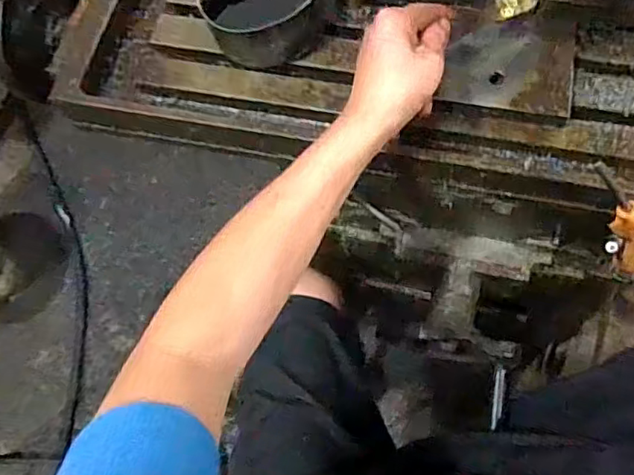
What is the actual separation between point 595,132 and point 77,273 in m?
1.302

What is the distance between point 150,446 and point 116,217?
1.314m

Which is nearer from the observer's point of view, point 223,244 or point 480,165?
point 223,244

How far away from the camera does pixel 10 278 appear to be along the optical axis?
1.467 metres

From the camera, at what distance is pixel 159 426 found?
0.978 ft

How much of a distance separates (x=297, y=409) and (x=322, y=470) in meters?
0.066

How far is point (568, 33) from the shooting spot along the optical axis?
1.660ft

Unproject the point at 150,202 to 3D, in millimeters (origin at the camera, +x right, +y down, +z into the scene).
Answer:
(-419, -94, 1541)

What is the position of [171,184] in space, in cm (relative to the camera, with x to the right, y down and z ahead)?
(-36.7, -14.0, 154.9)

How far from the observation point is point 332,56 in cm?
55.9

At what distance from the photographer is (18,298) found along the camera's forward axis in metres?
1.482

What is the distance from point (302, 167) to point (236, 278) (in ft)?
0.288

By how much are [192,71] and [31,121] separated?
4.019ft

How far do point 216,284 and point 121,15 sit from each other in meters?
0.369

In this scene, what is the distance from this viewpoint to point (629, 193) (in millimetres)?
472

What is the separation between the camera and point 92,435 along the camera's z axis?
30.9cm

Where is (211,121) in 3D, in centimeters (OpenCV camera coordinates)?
(-9.6, -10.9, 55.4)

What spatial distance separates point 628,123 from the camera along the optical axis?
1.609 feet

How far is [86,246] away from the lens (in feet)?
4.907
